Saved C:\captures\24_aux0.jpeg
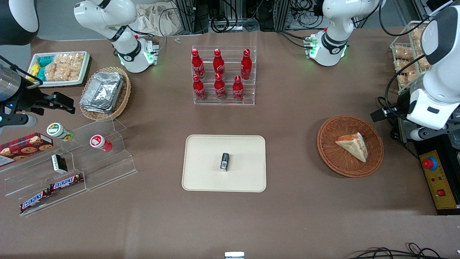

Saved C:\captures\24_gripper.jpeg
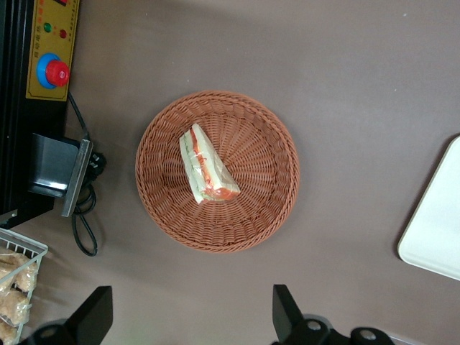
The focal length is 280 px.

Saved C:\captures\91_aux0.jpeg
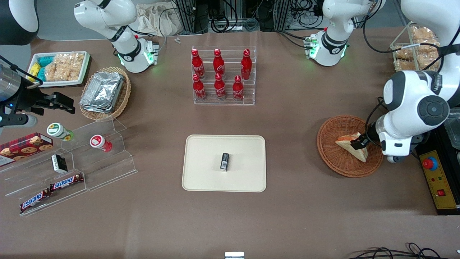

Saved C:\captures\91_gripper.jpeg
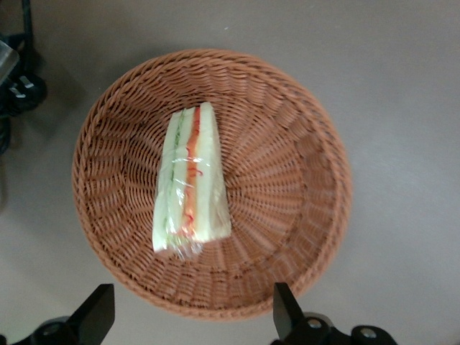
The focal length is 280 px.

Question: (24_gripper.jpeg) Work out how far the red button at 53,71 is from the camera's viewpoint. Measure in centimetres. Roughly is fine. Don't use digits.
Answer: Forty-seven centimetres.

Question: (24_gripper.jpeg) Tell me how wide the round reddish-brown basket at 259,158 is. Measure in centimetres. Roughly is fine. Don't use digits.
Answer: Twenty-nine centimetres.

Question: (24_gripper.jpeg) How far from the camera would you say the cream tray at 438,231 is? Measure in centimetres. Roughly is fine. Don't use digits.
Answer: Fifty-three centimetres.

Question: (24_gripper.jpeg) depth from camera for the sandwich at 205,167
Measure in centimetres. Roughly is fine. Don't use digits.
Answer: Forty-five centimetres.

